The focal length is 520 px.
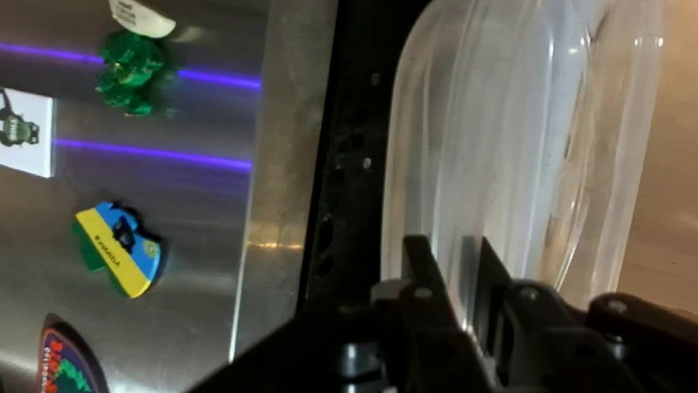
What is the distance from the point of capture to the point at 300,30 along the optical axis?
0.291 m

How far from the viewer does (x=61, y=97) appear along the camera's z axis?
0.331 m

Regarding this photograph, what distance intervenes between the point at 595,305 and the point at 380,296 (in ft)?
0.165

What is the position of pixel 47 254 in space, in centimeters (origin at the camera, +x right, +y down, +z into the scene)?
(-20.7, 4.0, 35.8)

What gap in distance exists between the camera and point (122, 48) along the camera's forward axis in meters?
0.290

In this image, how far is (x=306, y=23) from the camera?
0.295m

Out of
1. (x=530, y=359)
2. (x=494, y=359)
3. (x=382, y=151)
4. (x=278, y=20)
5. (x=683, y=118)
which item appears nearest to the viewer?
(x=530, y=359)

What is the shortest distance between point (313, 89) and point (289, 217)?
0.257ft

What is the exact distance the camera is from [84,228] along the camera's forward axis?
1.081ft

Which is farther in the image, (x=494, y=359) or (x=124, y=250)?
(x=124, y=250)

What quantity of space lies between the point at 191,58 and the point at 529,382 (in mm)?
245

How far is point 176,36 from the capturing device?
289 millimetres

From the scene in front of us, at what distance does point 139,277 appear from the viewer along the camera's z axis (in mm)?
315

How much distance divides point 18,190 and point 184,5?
0.616ft

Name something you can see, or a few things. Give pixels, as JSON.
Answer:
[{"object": "clear plastic container", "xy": [516, 98]}]

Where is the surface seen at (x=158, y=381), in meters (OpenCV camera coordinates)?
(-0.121, 0.117, 0.328)

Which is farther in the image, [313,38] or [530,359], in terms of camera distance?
[313,38]

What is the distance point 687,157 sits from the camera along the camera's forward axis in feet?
1.997
